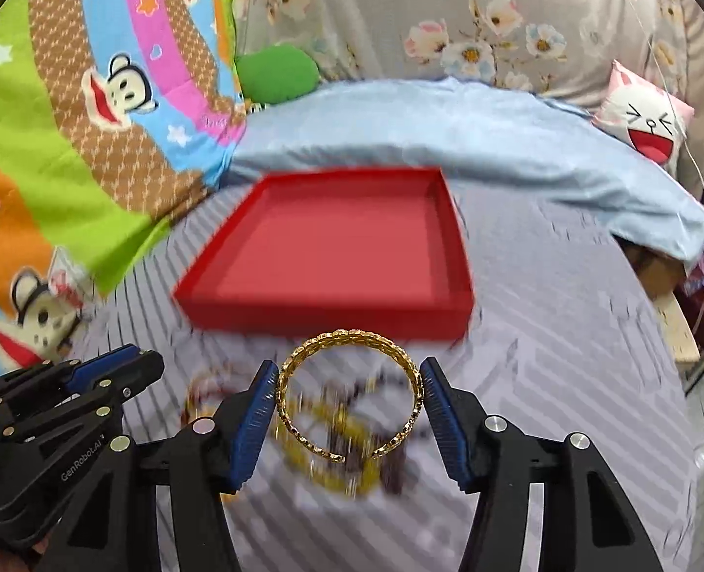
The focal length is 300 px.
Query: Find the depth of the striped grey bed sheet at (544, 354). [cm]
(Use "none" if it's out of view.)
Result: 20.2
